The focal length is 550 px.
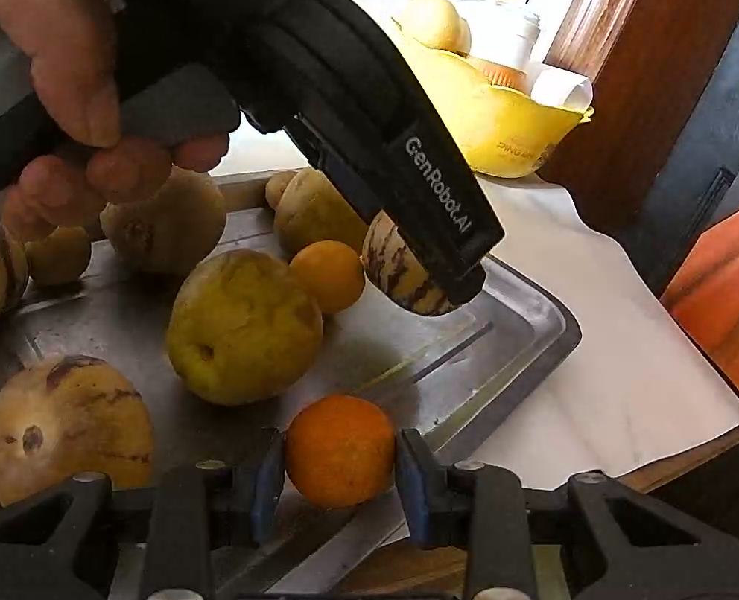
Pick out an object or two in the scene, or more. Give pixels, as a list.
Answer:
- metal tray [526,347]

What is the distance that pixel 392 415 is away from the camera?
22.8 cm

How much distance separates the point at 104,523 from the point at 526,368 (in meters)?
0.22

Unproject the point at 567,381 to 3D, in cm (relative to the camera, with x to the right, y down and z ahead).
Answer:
(11.5, 4.7, 30.9)

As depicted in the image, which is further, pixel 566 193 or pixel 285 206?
pixel 566 193

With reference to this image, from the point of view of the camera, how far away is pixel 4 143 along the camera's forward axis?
105 mm

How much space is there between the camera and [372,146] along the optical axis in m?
0.12

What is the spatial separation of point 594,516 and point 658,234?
0.74 meters

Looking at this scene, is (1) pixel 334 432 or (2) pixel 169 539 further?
(1) pixel 334 432

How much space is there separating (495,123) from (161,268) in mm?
341

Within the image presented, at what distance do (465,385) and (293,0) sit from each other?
0.640 feet

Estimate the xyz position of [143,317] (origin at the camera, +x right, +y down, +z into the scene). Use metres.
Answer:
(-0.095, 0.007, 0.222)

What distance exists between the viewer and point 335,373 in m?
0.24

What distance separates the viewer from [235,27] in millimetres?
106

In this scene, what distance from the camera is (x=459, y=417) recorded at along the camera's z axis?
0.766 ft

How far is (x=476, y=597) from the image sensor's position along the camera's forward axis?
5.8cm

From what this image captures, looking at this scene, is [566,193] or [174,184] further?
[566,193]

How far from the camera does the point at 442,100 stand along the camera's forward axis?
468 mm
